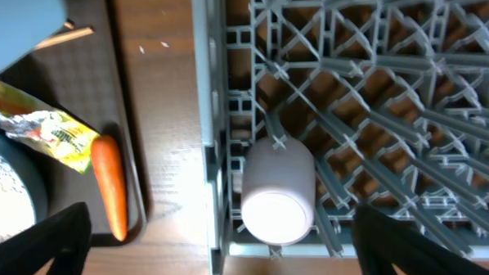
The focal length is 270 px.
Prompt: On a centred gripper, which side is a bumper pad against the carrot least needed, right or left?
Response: Right

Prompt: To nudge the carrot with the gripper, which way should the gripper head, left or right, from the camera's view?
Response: Left

